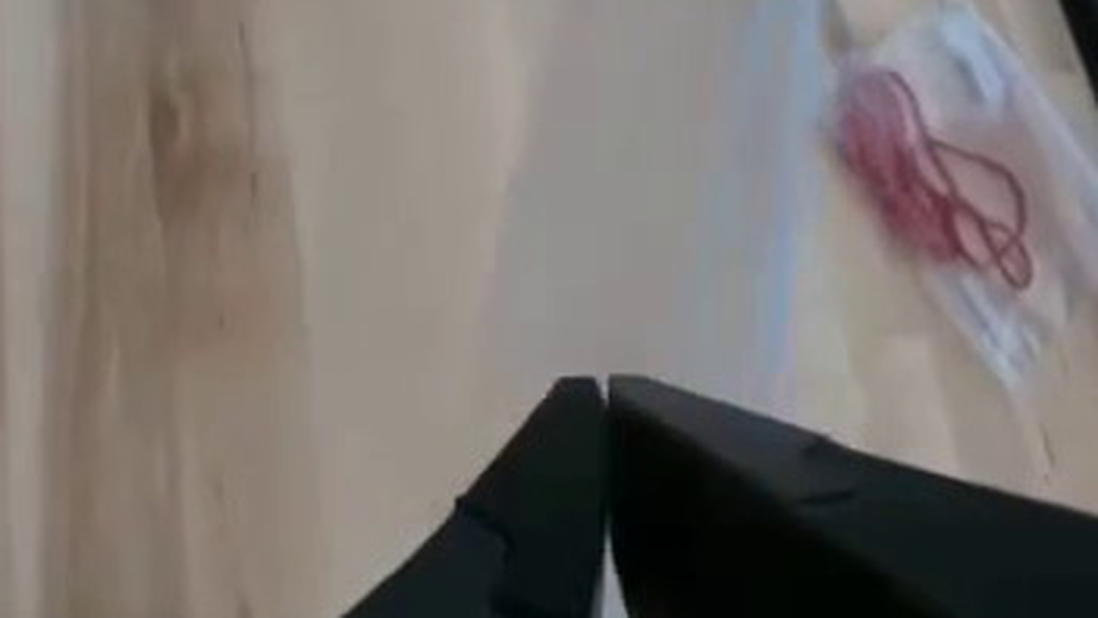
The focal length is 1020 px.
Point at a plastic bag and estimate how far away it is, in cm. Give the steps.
Pixel: (1002, 208)
Opposite edges: (880, 46), (1073, 309)
Size in pixels = √((1073 − 880)² + (309 − 46)²) = 326 px
Real size ≈ 15.5 cm
Distance = focal length × real size ÷ size in pixels = 1020 × 15.5 ÷ 326 = 48.5 cm
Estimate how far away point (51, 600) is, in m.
0.27
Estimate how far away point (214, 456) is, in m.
0.30
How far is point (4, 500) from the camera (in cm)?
27.0
